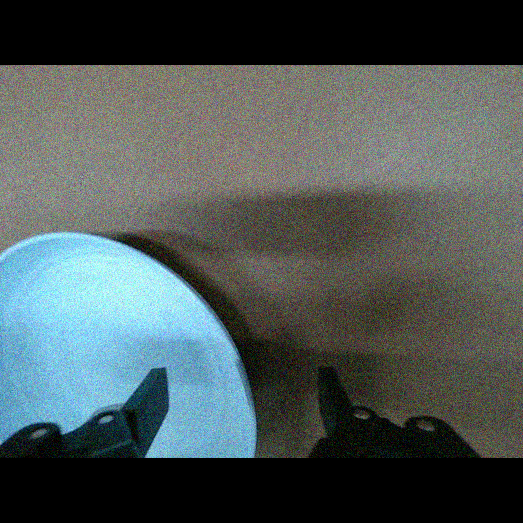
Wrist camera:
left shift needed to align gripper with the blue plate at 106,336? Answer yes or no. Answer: Yes.
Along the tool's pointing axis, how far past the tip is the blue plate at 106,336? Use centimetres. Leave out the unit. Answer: 4.8
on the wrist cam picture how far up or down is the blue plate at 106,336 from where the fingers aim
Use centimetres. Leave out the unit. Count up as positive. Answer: 0.5
